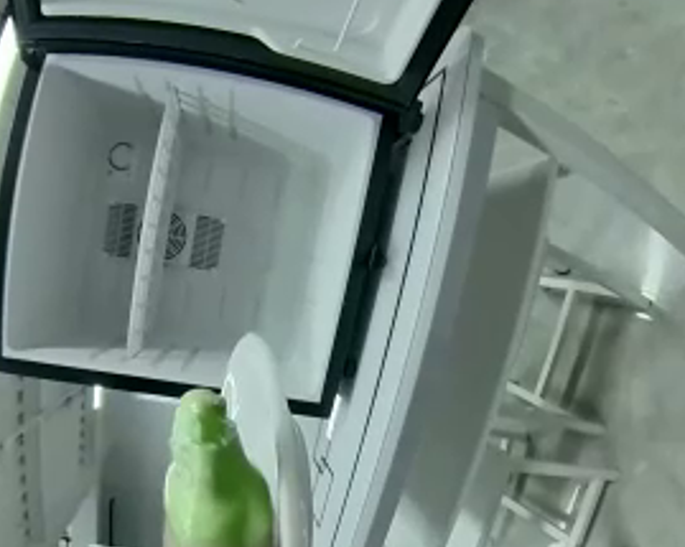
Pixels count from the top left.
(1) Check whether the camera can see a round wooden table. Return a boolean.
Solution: False
